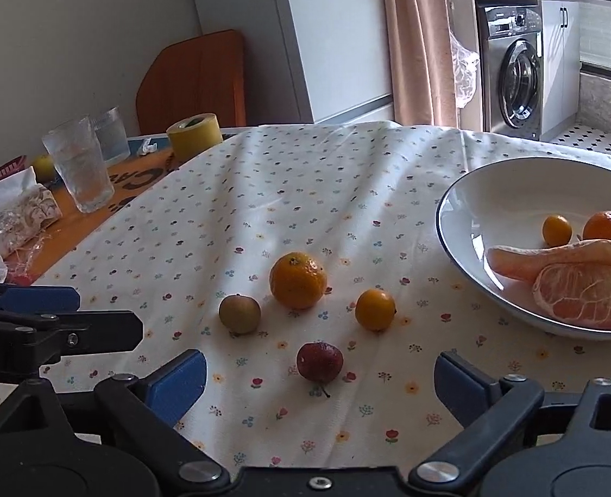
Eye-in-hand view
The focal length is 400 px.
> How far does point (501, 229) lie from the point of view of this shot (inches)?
about 11 inches
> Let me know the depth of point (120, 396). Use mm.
about 80 millimetres
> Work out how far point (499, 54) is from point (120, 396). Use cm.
about 179 centimetres
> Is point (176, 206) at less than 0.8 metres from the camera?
yes
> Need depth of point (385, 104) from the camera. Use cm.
about 119 centimetres
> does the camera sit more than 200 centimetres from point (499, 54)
no
